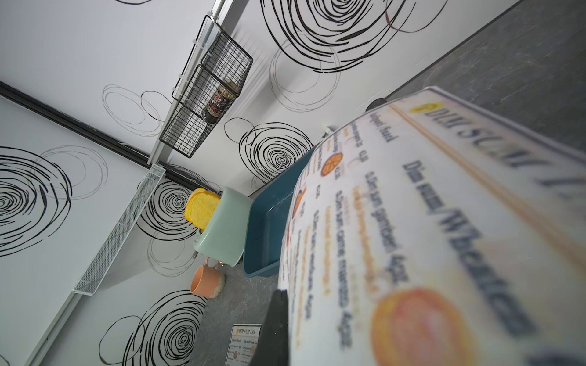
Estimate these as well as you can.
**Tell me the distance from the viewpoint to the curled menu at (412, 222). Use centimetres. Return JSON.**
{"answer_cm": 5.9}

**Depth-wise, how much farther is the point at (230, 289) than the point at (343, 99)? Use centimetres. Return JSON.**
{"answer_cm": 10.5}

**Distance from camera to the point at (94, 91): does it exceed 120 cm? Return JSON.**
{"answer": false}

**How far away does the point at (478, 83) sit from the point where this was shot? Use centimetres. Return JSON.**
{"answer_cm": 35.9}

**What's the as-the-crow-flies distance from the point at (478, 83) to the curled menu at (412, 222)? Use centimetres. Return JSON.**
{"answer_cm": 45.7}

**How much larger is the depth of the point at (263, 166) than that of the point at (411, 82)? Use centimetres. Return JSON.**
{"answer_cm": 37.6}

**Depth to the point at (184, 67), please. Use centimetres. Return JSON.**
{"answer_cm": 54.7}

